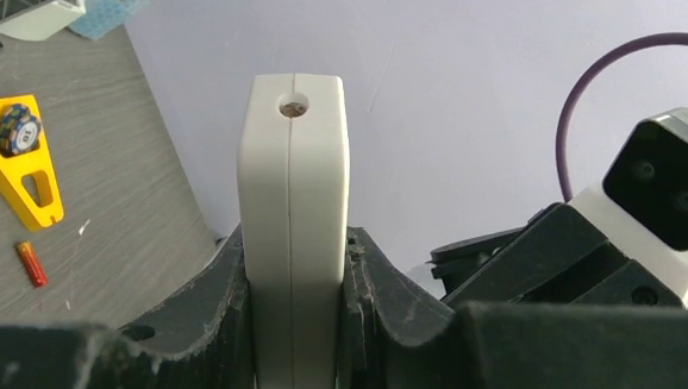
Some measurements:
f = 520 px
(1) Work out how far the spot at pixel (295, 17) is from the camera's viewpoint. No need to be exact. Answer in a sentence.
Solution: It's roughly 0.77 m from the lens.
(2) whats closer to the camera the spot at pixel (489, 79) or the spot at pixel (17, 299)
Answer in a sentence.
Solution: That would be the spot at pixel (17, 299).
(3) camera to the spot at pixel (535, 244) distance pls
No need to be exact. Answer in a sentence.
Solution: I'd say 0.20 m.
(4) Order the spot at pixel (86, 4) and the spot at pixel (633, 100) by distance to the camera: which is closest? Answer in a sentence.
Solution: It's the spot at pixel (86, 4).
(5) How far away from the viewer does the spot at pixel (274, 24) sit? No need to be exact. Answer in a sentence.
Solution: The spot at pixel (274, 24) sits about 0.77 m away.
